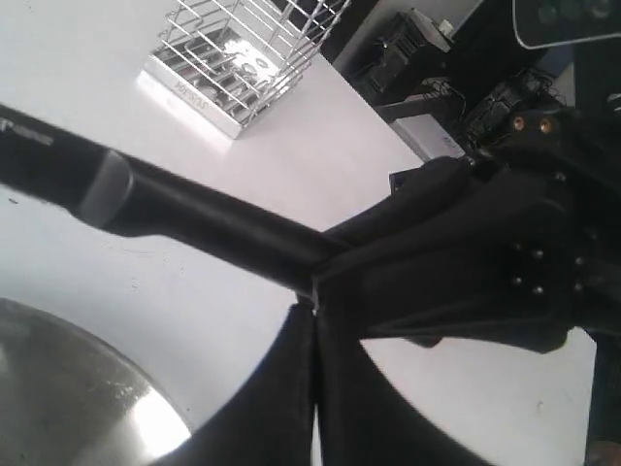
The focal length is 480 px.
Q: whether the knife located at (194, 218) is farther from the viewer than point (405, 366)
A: Nope.
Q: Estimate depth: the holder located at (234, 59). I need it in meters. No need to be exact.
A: Around 0.48 meters.
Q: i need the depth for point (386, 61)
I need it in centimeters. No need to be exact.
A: Around 223 centimeters.
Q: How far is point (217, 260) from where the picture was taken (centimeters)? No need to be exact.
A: Around 30 centimeters.
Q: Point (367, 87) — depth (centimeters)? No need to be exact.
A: Around 229 centimeters.
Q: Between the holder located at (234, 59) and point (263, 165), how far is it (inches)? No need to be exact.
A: Around 6 inches.
